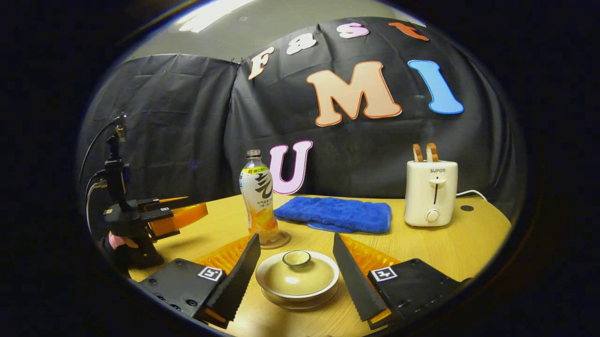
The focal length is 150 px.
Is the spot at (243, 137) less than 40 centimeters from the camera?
No.
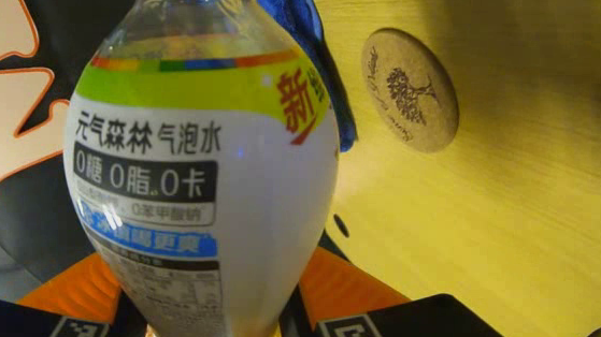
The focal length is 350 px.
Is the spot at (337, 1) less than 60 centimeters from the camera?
Yes.
